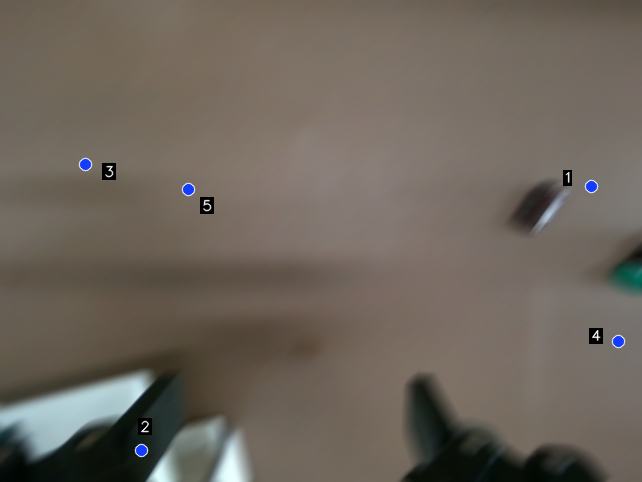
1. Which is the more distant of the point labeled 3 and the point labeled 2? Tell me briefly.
The point labeled 3, I'd say.
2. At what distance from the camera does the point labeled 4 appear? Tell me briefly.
Around 47 cm.
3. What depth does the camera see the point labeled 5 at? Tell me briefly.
45 cm, roughly.
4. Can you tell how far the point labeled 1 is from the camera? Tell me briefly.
It's roughly 46 cm from the lens.
